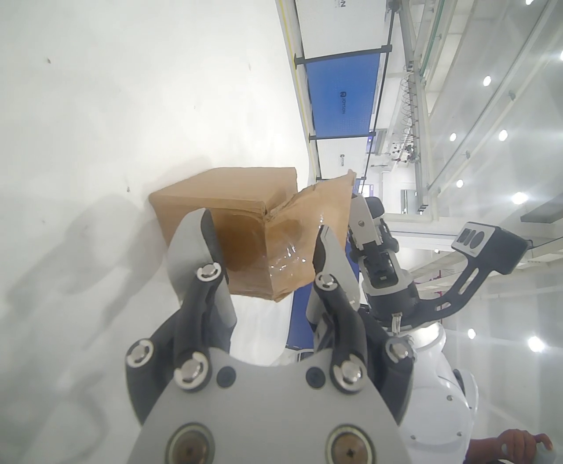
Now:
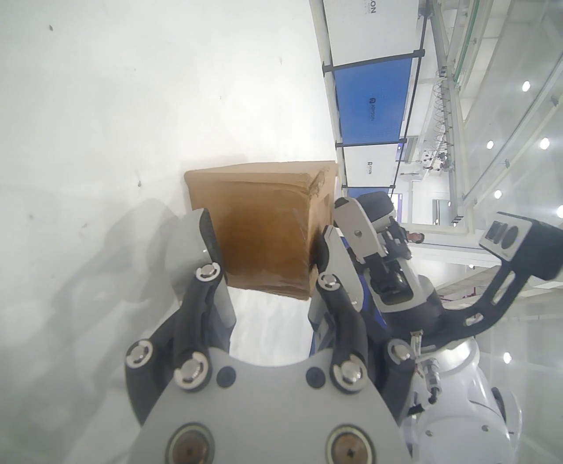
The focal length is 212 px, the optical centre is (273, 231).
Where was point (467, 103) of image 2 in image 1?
[432, 97]
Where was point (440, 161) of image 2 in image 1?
[407, 154]
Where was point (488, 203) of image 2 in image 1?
[451, 191]
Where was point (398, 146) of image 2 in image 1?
[368, 138]
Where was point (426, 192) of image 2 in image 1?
[395, 183]
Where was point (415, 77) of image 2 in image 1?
[383, 72]
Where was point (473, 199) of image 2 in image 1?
[437, 188]
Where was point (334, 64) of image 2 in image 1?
[306, 57]
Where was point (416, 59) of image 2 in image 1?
[384, 54]
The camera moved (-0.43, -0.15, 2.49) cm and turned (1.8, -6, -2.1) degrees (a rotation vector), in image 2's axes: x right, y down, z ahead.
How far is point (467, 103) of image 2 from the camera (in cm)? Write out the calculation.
In image 1: (432, 97)
Lens distortion: too large to triangulate
Estimated depth ≈ 457.0 cm
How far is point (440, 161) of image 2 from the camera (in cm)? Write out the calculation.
In image 1: (407, 154)
Lens distortion: too large to triangulate
Estimated depth ≈ 549.8 cm
